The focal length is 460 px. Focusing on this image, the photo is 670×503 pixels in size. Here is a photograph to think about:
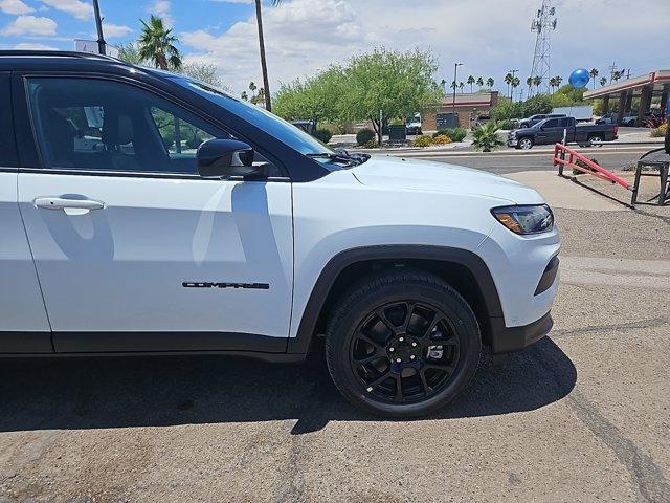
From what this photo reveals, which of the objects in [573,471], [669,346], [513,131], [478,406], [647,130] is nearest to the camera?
[573,471]

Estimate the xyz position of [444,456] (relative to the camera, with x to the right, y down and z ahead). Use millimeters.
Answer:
(549, 1027, 2322)

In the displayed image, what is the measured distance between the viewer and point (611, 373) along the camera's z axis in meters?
3.03

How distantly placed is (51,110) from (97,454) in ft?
5.80

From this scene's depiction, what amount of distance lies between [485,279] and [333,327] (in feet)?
2.72

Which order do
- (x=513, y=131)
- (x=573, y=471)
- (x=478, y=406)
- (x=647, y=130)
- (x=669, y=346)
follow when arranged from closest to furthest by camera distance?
(x=573, y=471) → (x=478, y=406) → (x=669, y=346) → (x=513, y=131) → (x=647, y=130)

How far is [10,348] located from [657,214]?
340 inches

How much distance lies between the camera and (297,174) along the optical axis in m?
2.33

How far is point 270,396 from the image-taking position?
2840 millimetres

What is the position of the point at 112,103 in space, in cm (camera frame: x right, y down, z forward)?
(-116, -77, 241)

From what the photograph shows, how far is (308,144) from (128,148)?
1062 millimetres

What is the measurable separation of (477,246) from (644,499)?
1.32 metres

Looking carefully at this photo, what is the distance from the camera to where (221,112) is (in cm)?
242

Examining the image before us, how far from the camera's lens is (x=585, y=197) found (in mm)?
9320

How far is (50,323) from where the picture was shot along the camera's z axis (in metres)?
2.38

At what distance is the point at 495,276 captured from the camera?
7.89 ft

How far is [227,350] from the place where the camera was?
2.50 meters

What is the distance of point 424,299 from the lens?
95.0 inches

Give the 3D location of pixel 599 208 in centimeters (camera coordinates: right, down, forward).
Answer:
(470, -77, 823)

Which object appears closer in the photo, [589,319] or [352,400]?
[352,400]

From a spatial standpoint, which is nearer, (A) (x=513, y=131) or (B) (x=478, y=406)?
(B) (x=478, y=406)

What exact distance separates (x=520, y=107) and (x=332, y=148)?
69.9 meters

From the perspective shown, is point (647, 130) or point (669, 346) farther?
point (647, 130)
